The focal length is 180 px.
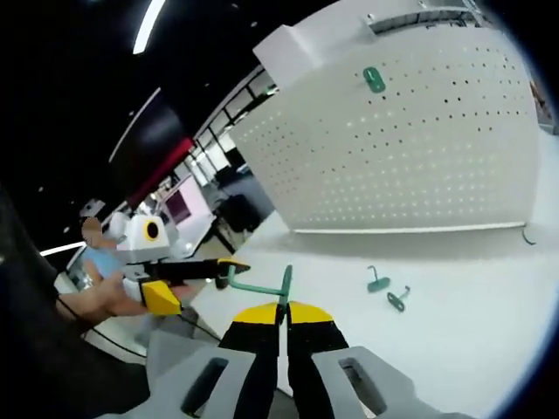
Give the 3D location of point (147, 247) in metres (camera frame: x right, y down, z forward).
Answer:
(-0.175, 0.040, 0.190)

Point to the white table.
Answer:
(489,323)

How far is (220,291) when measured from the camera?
53.0cm

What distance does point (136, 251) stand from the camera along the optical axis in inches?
6.79

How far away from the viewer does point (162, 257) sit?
21.9cm

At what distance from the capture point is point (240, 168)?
9.718ft

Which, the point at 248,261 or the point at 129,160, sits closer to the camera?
the point at 248,261

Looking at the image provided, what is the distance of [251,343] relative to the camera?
0.061 meters

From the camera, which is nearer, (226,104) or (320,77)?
(320,77)

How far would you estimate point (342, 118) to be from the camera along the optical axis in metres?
0.281

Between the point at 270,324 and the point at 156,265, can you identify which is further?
the point at 156,265

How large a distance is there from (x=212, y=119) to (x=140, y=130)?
181.95 inches

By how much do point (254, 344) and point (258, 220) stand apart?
292.9 centimetres

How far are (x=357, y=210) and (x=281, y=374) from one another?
370 mm

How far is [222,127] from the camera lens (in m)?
4.469

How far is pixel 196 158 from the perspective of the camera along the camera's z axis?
534.0 centimetres

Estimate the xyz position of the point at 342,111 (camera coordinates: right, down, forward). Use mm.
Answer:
(104, -183, 272)

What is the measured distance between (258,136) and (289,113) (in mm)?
114
